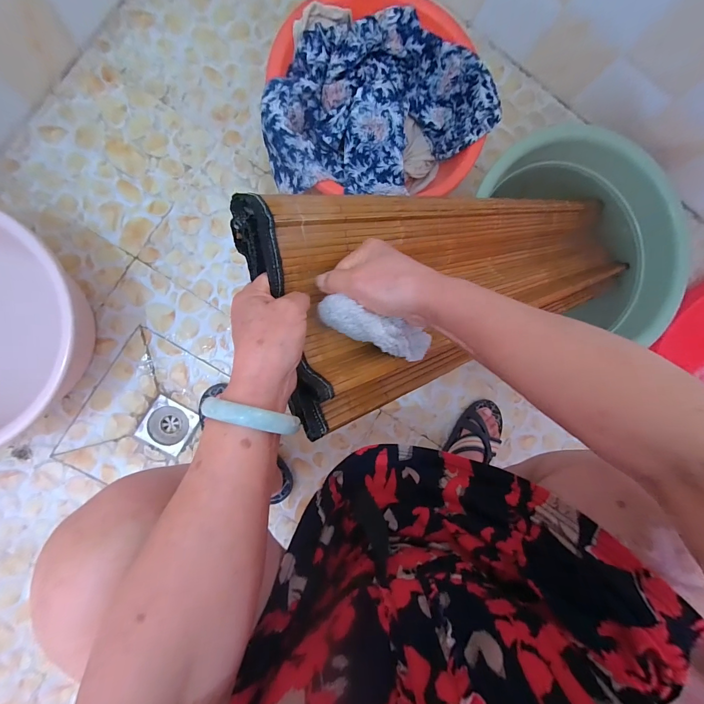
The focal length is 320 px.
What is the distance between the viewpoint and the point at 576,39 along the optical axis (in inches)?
24.41

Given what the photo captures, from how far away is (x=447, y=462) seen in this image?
1.422ft

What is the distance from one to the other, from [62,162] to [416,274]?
29.84 inches

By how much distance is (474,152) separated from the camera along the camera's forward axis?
1.915ft

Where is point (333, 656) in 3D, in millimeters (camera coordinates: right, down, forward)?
(-12, 203, 214)

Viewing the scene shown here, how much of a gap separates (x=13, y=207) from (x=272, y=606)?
0.820 metres

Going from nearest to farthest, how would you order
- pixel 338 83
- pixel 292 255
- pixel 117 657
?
pixel 117 657 < pixel 292 255 < pixel 338 83

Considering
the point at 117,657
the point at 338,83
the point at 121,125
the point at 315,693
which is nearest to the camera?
the point at 117,657

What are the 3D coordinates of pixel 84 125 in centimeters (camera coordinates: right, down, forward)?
(-51.0, -43.1, 61.3)

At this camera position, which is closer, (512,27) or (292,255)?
(292,255)

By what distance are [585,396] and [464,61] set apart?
2.135 feet

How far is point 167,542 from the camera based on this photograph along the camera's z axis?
19.7 cm

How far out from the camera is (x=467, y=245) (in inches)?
18.60

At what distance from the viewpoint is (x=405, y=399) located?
2.353 feet

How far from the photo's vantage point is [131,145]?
628 millimetres

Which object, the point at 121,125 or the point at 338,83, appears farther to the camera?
the point at 121,125

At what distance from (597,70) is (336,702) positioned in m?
1.034

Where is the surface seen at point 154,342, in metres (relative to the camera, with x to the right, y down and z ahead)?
(-0.395, -0.020, 0.644)

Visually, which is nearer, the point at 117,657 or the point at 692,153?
the point at 117,657

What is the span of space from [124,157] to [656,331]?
1065 mm

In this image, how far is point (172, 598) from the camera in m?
0.180

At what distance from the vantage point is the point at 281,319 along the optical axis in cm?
25.5

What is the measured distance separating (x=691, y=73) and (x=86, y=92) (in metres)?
1.082
